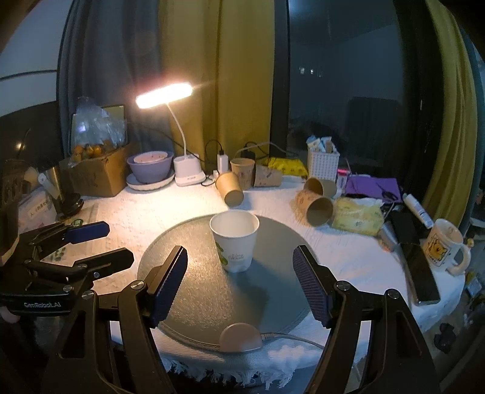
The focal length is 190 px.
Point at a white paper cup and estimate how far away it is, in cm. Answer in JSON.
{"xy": [235, 244], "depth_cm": 25.0}
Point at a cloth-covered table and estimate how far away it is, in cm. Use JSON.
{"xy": [145, 212], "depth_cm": 44.1}
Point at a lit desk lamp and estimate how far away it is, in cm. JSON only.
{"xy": [163, 95], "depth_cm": 39.7}
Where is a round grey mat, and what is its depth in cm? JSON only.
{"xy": [188, 291], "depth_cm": 25.1}
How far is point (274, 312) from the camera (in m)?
0.220
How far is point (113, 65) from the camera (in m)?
0.441
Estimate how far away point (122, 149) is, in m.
0.527
